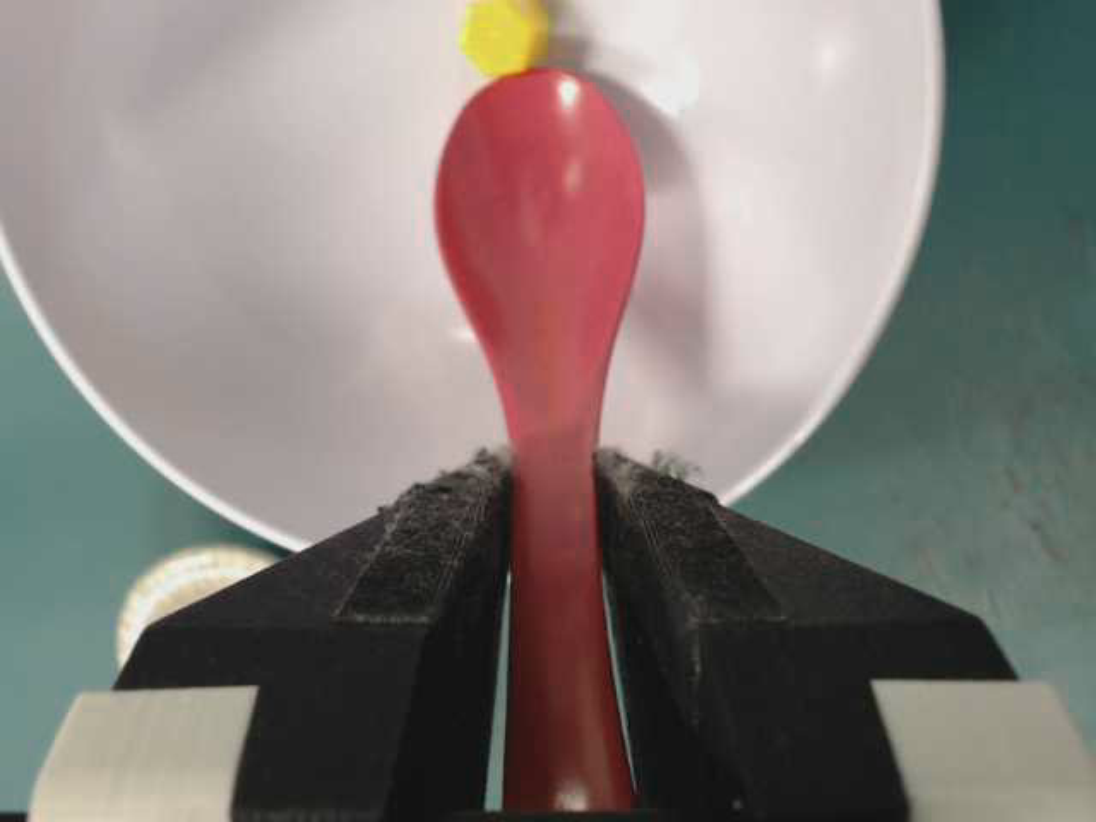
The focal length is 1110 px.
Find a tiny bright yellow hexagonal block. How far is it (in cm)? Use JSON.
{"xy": [504, 35], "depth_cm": 19.4}
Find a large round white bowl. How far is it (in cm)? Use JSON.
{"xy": [218, 256], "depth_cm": 20.2}
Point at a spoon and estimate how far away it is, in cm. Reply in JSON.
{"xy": [538, 197], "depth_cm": 16.3}
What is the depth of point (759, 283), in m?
0.184
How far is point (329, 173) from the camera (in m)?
0.209
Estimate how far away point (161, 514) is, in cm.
26.6
